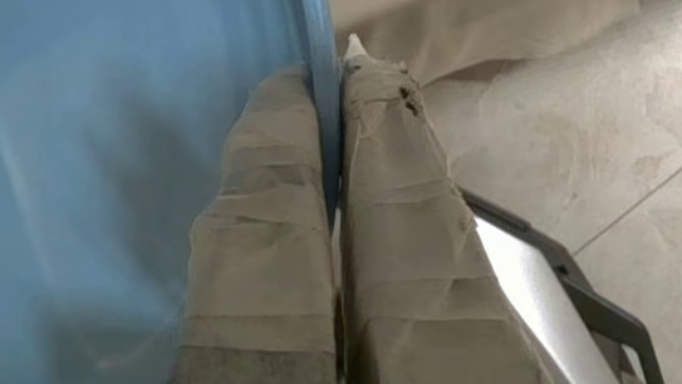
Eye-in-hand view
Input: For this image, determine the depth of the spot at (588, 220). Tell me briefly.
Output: In camera coordinates, the spot at (588, 220) has a depth of 109.8 centimeters.
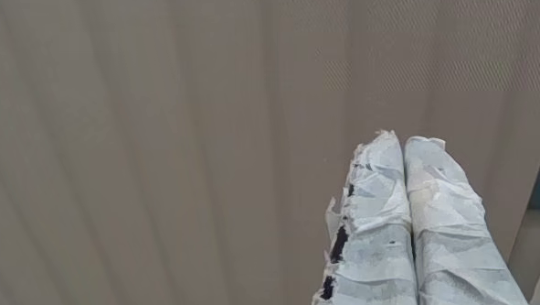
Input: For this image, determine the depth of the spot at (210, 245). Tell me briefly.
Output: In camera coordinates, the spot at (210, 245) has a depth of 43.2 centimeters.
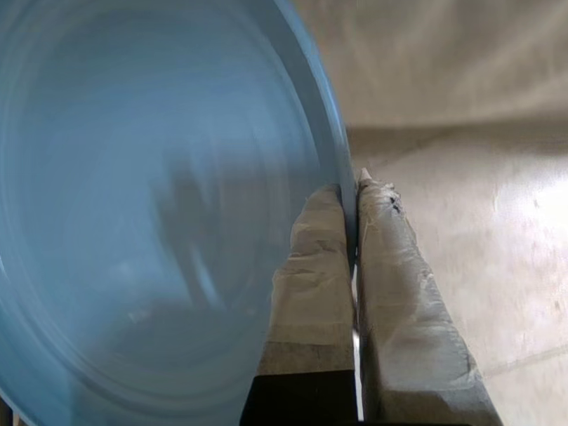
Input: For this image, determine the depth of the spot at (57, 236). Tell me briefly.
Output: In camera coordinates, the spot at (57, 236) has a depth of 20.8 centimeters.
